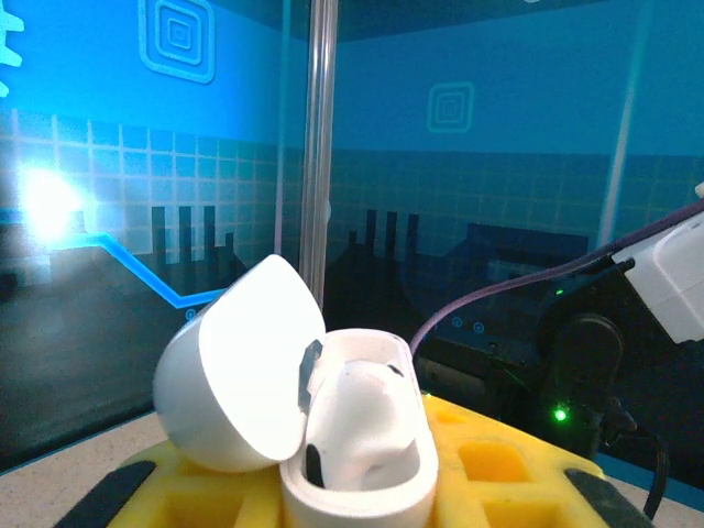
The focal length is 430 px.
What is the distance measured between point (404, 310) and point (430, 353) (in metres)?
0.47

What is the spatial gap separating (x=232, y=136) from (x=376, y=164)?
0.25 meters

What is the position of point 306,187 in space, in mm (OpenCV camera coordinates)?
(-88, -147, 830)

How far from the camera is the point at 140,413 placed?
0.63 meters

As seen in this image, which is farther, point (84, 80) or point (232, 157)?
point (232, 157)

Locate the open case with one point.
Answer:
(352, 440)

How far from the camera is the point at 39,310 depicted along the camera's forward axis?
0.51m

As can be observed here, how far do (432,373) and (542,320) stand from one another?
8.4cm

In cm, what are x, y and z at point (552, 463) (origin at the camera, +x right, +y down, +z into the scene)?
(3.3, 3.3, 7.0)

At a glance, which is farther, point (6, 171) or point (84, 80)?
point (84, 80)

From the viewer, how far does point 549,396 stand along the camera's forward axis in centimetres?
25.7

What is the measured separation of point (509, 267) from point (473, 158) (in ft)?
0.58

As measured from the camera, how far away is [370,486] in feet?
0.21

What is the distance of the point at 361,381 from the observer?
0.235 feet

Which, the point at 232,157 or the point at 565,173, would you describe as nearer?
the point at 565,173

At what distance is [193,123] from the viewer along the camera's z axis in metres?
0.63

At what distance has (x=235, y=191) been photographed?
71.1 centimetres

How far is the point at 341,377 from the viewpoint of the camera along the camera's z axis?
73mm
